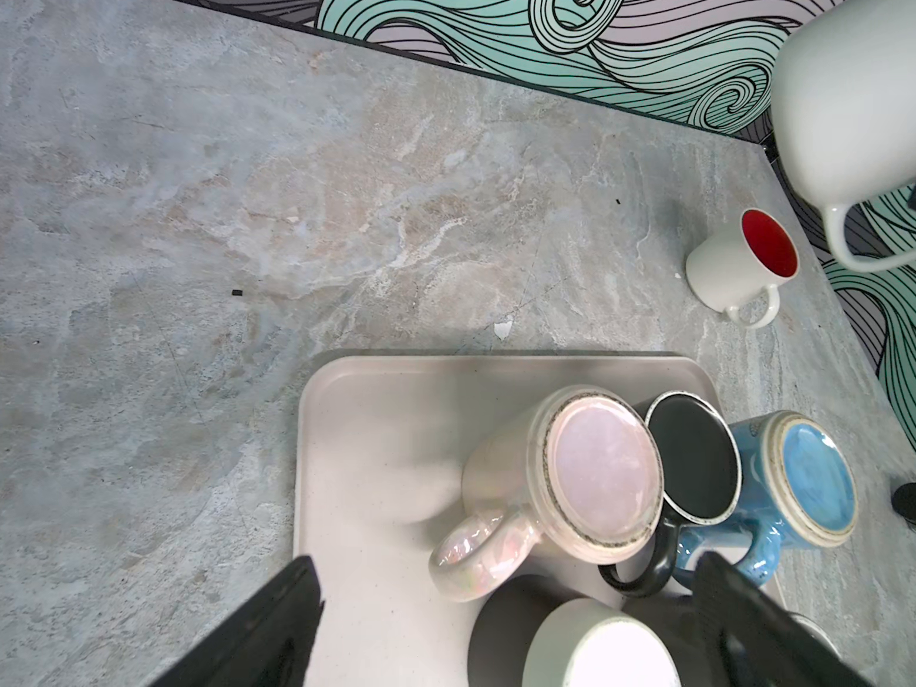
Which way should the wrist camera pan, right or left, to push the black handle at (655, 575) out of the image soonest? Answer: left
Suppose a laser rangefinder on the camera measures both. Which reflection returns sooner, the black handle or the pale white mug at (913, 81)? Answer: the pale white mug
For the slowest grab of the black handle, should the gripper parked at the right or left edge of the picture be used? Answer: left
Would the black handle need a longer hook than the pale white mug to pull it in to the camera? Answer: yes
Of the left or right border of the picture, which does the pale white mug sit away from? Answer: left
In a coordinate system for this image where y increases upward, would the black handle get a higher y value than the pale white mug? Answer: no
